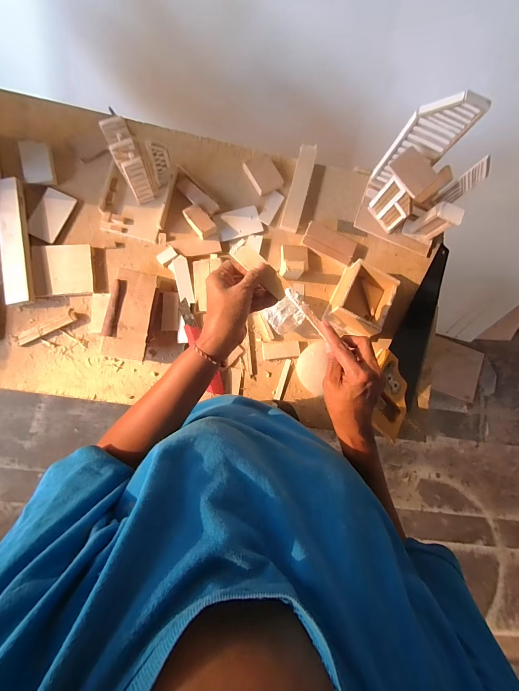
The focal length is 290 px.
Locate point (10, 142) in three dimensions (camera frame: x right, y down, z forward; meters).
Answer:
(-0.446, -0.363, 0.515)

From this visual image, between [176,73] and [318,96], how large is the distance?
40.9 centimetres

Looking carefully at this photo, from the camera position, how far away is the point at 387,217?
0.573 m

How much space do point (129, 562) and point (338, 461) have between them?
211 mm

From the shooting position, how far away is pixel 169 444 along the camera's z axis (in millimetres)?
265

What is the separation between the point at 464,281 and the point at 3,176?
5.620 feet

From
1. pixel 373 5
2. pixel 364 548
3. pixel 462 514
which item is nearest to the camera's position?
pixel 364 548

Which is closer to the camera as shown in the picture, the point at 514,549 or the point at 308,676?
the point at 308,676

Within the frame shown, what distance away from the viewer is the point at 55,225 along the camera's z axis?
51.4 cm

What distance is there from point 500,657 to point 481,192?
1490 mm

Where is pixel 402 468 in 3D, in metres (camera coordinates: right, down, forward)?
(0.680, 0.588, 1.369)

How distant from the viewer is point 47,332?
49.1 centimetres

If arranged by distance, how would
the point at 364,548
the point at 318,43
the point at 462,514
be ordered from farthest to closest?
the point at 462,514
the point at 318,43
the point at 364,548

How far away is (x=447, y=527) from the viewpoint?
1.374 metres

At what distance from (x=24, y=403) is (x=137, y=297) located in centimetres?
110.4

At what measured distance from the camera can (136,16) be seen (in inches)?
29.14

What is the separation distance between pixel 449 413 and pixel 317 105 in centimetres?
145.4

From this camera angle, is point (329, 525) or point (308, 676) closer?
point (308, 676)

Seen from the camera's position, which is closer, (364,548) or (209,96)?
(364,548)

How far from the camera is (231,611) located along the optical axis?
0.534ft

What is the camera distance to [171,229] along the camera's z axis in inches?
21.43

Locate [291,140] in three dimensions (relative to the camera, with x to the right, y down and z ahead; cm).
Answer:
(10.3, -66.4, 92.9)

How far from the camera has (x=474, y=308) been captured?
1428mm
